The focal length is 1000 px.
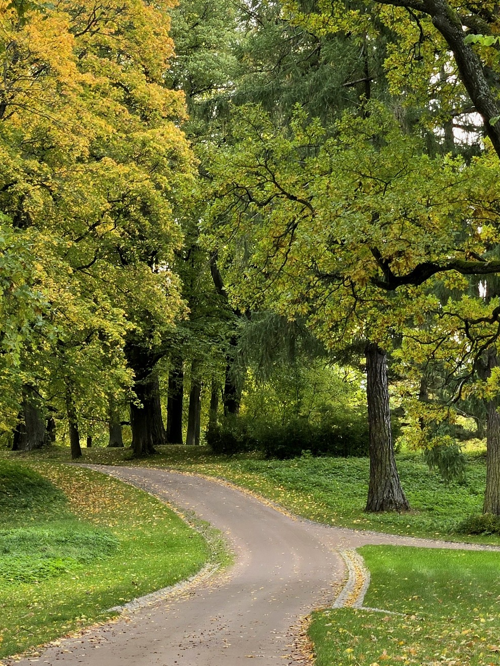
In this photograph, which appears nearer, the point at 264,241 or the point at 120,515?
the point at 264,241

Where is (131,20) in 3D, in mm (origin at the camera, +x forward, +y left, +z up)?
(30118, 3520, 9219)

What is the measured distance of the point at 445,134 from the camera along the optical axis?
25.7 metres

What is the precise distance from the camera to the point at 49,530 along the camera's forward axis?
25955mm

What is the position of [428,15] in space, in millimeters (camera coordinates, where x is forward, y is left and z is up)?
(14148, -2457, 4373)

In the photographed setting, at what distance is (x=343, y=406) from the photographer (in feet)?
137

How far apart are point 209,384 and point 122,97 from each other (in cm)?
2084

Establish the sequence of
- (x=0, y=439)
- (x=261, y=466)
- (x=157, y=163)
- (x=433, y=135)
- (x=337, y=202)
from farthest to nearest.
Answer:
1. (x=0, y=439)
2. (x=261, y=466)
3. (x=157, y=163)
4. (x=433, y=135)
5. (x=337, y=202)

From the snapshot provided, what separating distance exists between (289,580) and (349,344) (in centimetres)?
618

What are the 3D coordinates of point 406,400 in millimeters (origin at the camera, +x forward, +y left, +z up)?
(25418, -3985, -1731)

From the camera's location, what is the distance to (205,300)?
142ft

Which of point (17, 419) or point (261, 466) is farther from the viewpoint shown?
point (261, 466)

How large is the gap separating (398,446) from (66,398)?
1062 cm

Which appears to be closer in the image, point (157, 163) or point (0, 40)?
point (0, 40)

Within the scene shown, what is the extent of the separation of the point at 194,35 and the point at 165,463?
1801cm

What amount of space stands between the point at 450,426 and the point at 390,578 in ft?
39.7

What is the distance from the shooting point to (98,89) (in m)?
30.0

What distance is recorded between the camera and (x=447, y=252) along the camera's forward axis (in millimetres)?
15771

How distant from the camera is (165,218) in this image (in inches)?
1261

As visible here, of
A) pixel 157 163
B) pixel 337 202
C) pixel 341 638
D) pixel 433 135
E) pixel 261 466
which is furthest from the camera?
pixel 261 466

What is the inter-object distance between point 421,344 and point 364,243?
464 cm

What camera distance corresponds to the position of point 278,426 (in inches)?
1640

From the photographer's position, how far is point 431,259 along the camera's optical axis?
15798mm
